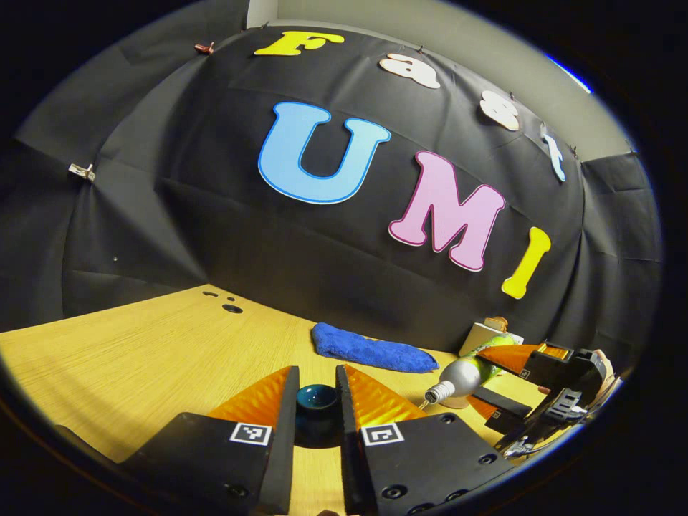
- Estimate how far point (269, 217) lies from the folded blue cloth at (373, 349) in the physical scene.
- About 46.7 cm.
- Which is farther away in this picture, the folded blue cloth at (373, 349) or the dark teal lid at (317, 400)?
- The folded blue cloth.
- Depth estimate for point (158, 331), please.
- About 25.9 cm.
- Tell me the distance from the camera to point (280, 418).
- About 7.1 cm.
- Are the camera and point (184, 238) separated by more than 30 cm? (yes/no)
- Yes.
- Next, the distance between point (352, 418) and the dark teal lid at (317, 400).
- About 3.6 cm.
- Is point (269, 217) nearer to the camera than point (352, 418), or the other way round?
- Point (352, 418).
- Camera distance of point (378, 323)?
- About 66.6 cm.
